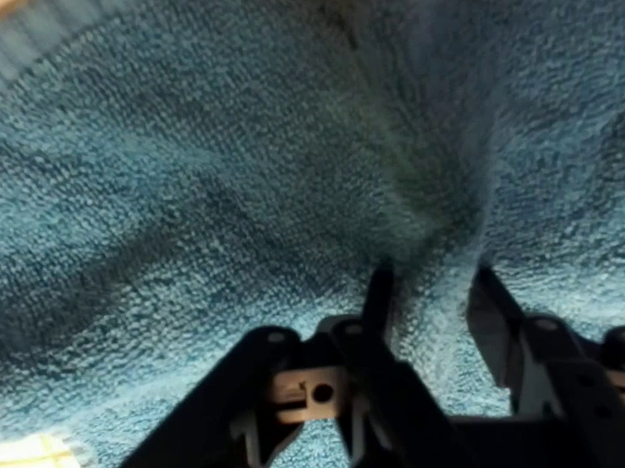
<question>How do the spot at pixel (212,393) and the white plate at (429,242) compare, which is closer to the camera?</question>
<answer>not in view</answer>
